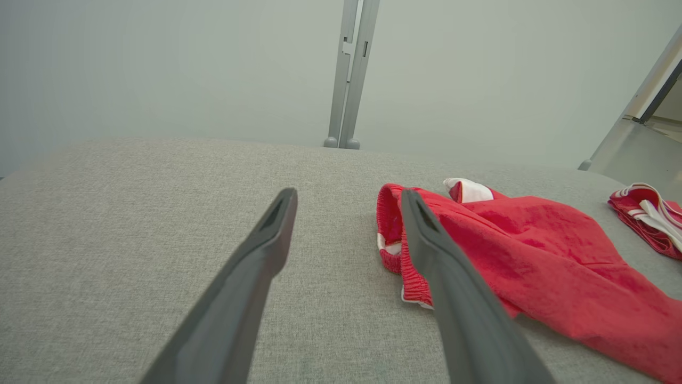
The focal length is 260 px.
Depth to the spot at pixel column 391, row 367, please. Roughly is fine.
~176 millimetres

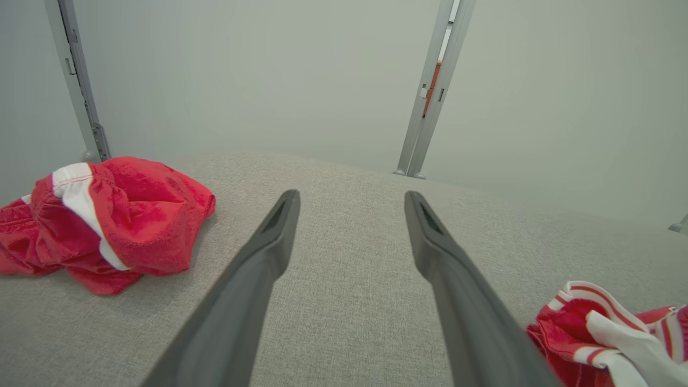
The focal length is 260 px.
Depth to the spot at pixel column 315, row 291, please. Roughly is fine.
~243 millimetres

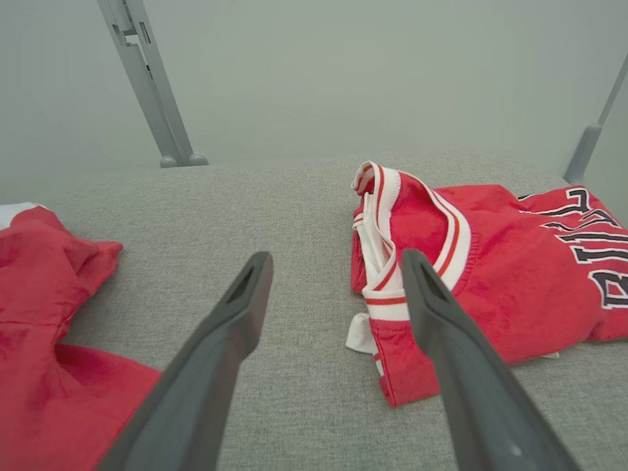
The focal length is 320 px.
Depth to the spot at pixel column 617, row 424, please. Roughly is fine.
~159 millimetres

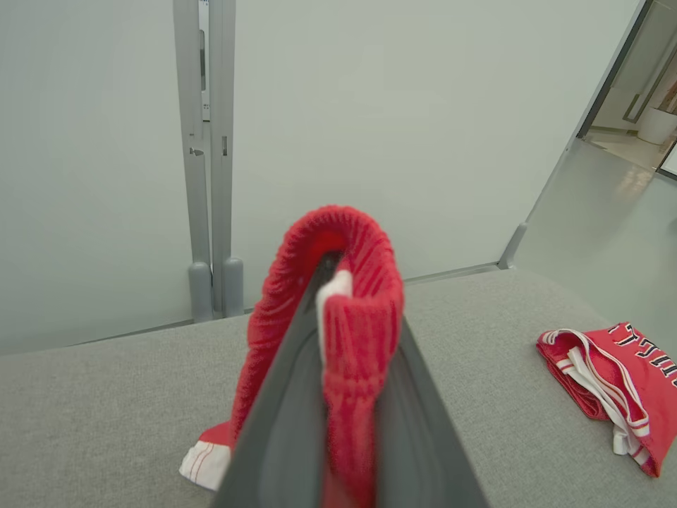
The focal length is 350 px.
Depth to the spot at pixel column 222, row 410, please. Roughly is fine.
~337 millimetres

